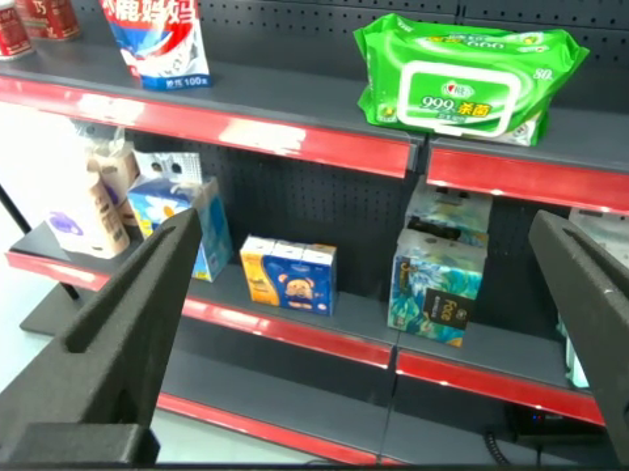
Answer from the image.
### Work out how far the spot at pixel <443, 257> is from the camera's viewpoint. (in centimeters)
61.8 cm.

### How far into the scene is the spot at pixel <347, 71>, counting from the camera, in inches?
24.1 in.

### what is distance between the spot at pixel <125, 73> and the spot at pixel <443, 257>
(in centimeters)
51.8 cm.

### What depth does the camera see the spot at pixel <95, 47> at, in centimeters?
69.3 cm.

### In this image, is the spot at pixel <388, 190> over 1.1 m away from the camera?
No.

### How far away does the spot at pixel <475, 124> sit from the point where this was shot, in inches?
17.6 in.

